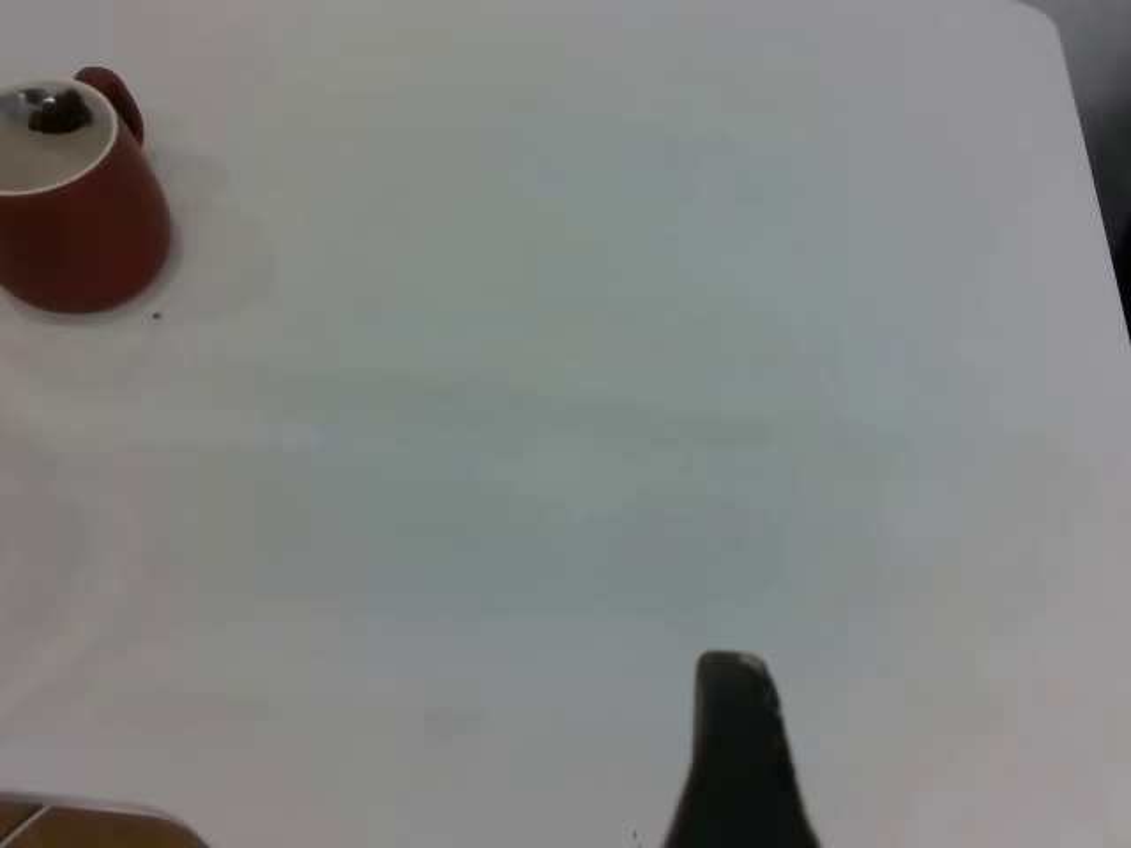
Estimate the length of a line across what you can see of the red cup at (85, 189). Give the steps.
Actual span ~ 12.3 cm
Endpoints: (85, 69), (85, 311)
Apparent span = 311 - 69 = 242 px
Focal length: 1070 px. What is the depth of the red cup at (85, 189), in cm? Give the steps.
Depth = focal length * actual span / apparent span = 1070 * 12.3 / 242 = 54.4 cm
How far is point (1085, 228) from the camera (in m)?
0.613
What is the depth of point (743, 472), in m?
0.529
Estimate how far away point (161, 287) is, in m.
0.574
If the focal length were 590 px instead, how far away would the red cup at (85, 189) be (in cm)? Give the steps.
Depth = focal length * actual span / apparent span = 590 * 12.3 / 242 = 30.0 cm
